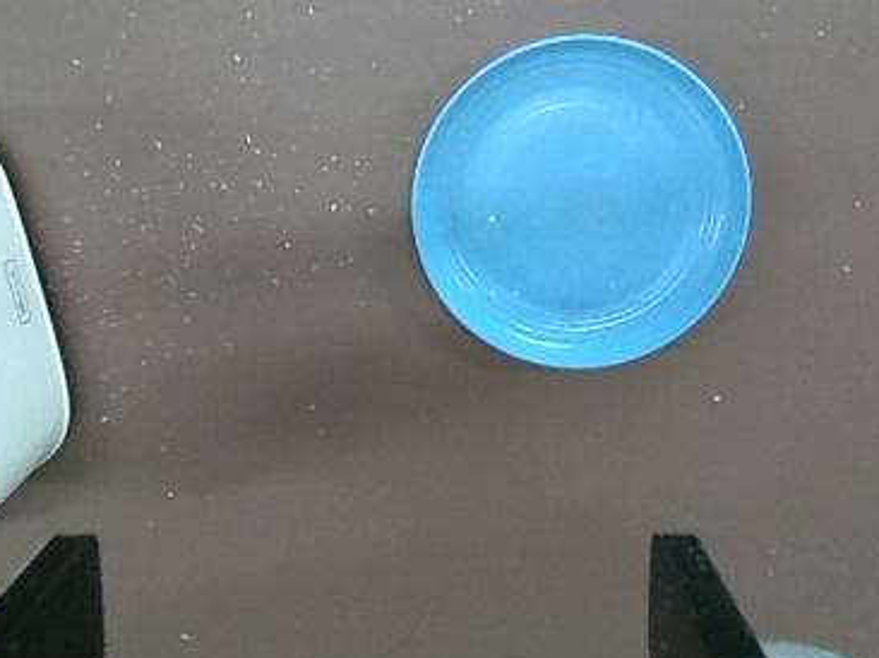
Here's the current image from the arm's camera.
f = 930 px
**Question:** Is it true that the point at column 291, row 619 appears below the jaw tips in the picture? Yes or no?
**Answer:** Yes.

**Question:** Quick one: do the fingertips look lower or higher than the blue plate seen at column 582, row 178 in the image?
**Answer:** Lower.

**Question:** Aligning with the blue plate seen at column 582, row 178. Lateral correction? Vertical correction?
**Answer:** 9.6 cm right and 4.2 cm up.

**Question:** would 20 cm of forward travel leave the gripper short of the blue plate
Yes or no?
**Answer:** Yes.

